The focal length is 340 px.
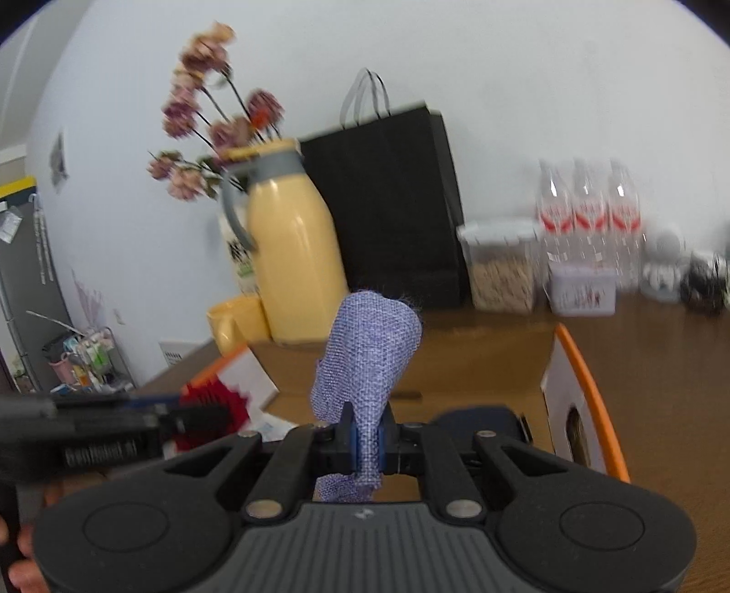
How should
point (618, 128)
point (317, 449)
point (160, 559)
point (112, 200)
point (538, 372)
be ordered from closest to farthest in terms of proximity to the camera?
point (160, 559) → point (317, 449) → point (538, 372) → point (618, 128) → point (112, 200)

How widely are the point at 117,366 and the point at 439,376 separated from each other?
1.948 meters

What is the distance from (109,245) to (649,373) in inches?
69.03

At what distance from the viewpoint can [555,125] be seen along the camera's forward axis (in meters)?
0.422

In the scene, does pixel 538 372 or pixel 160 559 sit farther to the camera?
pixel 538 372

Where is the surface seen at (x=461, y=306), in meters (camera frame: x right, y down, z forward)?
(0.154, -0.038, 0.527)

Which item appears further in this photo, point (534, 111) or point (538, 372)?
point (534, 111)

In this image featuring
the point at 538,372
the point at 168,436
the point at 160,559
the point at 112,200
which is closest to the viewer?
the point at 160,559

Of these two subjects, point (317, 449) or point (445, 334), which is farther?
point (445, 334)

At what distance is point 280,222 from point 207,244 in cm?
55.6

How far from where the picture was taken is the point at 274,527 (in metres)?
0.050

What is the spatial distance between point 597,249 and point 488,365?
33.1 cm

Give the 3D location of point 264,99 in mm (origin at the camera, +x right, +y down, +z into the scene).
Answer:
(-162, -370, 437)

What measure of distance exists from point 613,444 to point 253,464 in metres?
0.163

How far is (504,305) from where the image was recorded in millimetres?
472

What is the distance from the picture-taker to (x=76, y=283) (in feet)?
5.116

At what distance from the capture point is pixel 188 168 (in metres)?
0.527

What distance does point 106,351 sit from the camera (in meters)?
1.392

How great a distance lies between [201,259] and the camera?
92.0 cm

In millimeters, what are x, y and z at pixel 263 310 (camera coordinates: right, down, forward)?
(-164, -31, 533)

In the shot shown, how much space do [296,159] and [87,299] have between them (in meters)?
1.906

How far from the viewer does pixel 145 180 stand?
0.901m

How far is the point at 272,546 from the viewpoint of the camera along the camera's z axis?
1.77 inches
